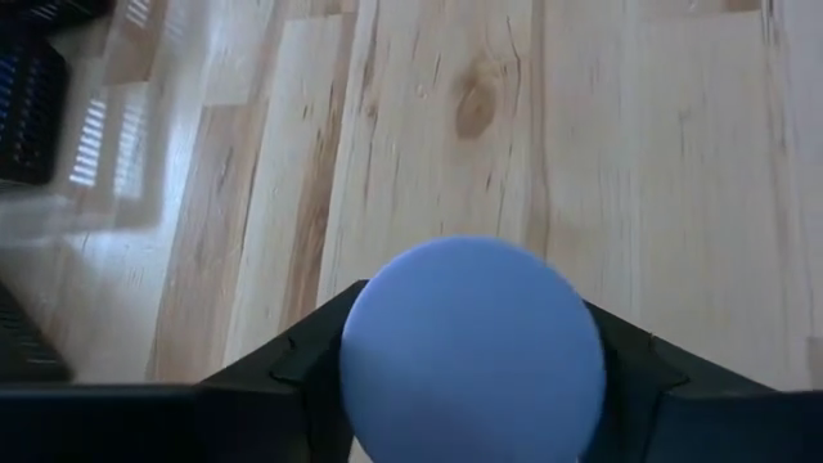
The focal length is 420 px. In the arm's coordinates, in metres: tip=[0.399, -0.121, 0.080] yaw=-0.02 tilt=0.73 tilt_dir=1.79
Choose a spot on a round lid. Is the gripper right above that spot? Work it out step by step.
Round lid: at (472, 347)
Spot straight below the gripper: (453, 308)
Gap right in the image ≈ 0.007 m
Gap up in the image ≈ -0.014 m
Image right, in the arm's axes = (cos(yaw), sin(yaw)) = (cos(-0.02), sin(-0.02)) = (1.000, -0.020)
Image up, in the arm's axes = (-sin(yaw), cos(yaw)) = (0.020, 1.000)
Move = gap right × image right + gap up × image up = 0.007 × (1.000, -0.020) + (-0.014) × (0.020, 1.000) = (0.007, -0.014) m
Goal = tip + move = (0.399, -0.121) + (0.007, -0.014) = (0.406, -0.135) m
Length of the move = √(0.007² + (-0.014)²) = 0.016 m
Lined up (within 0.02 m)? 0.016 < 0.02, so yes
